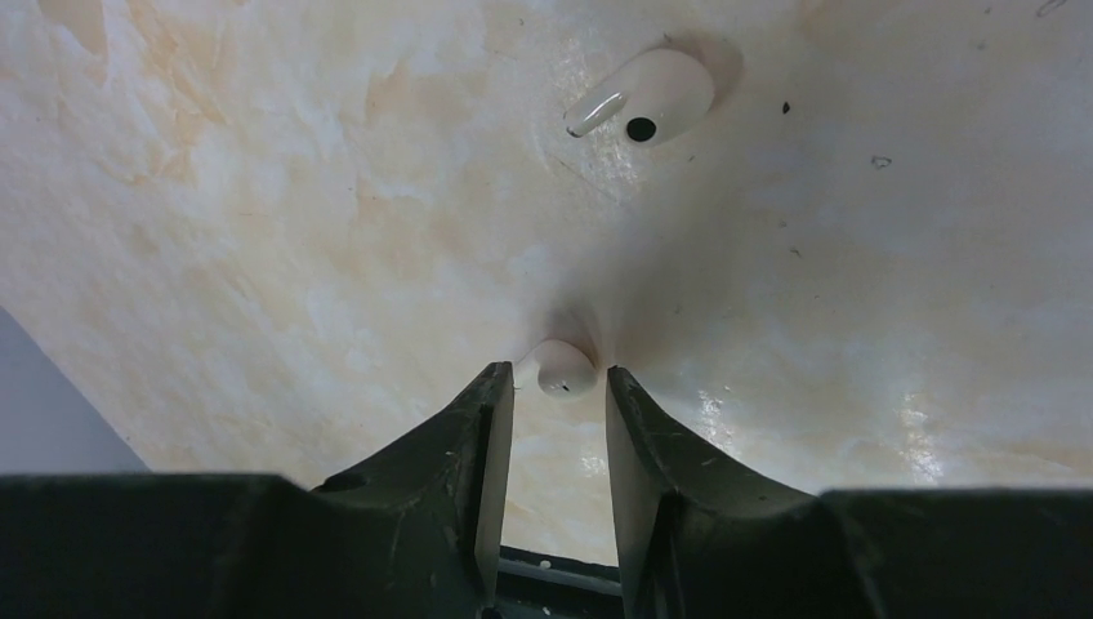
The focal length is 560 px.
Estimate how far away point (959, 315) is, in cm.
10.6
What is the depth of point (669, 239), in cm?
12.5
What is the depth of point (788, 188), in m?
0.108
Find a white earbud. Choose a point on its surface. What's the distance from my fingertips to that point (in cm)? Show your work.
Where the fingertips would meet: pixel (555, 382), depth ~ 14.9 cm
White earbud: pixel (563, 368), depth ~ 15.1 cm
Ahead = object depth - fingertip depth = 15.1 - 14.9 = 0.2 cm
Right of the fingertips ~ 0.2 cm
Down from the fingertips ~ -0.3 cm
Distance = sqrt(ahead**2 + right**2 + down**2) = sqrt(0.2**2 + 0.2**2 + (-0.3)**2) = 0.4 cm
